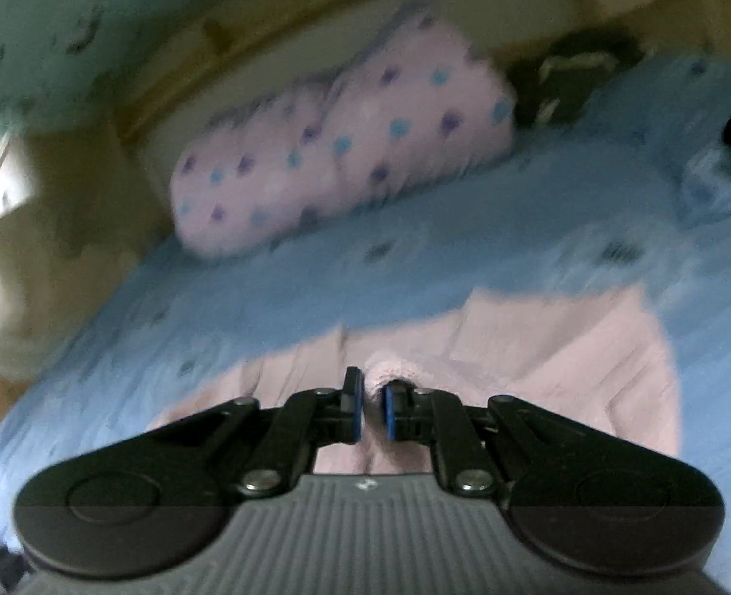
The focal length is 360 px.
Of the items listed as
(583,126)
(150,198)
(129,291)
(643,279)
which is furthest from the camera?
(150,198)

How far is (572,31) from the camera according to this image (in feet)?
2.594

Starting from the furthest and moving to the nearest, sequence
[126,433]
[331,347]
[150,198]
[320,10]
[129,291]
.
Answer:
[150,198] → [129,291] → [320,10] → [126,433] → [331,347]

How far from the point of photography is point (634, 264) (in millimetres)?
283

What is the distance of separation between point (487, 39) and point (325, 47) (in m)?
0.573

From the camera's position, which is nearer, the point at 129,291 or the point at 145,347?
the point at 145,347

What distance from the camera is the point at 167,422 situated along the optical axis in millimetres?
355

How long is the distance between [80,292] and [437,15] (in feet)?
4.614

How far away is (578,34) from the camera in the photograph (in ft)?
2.485

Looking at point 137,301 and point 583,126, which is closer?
point 583,126

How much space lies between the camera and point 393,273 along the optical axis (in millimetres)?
506

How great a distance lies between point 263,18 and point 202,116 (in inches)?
19.14

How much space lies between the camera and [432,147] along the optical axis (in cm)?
67.6

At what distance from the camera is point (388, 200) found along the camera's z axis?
2.569ft

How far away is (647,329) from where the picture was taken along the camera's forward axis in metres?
0.202

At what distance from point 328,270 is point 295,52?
985mm

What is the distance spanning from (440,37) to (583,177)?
420 mm

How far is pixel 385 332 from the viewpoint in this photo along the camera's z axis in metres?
0.375

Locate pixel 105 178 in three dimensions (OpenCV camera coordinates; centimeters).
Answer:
(-109.0, -48.9, 117.9)

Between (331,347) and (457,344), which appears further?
(331,347)

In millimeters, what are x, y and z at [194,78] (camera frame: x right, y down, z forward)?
(-653, -823, 1090)

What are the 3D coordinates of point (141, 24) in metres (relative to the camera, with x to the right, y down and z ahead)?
(-0.763, -0.914, 0.793)

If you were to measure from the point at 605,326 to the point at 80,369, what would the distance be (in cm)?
110.0
